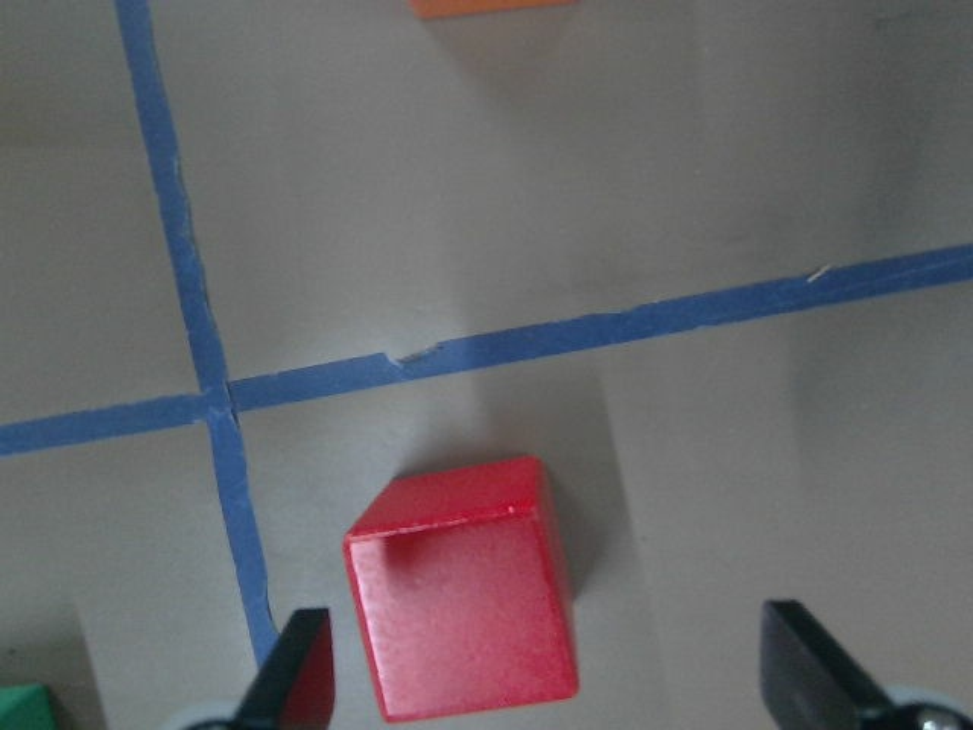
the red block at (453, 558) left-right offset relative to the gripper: left: 2.0 cm
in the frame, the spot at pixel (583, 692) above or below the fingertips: below
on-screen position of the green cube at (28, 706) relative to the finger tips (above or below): below
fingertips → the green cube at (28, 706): 17.9 cm
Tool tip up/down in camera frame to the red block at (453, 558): up
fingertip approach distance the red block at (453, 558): 0.9 cm
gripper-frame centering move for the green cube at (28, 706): left: 16.0 cm and down: 5.8 cm
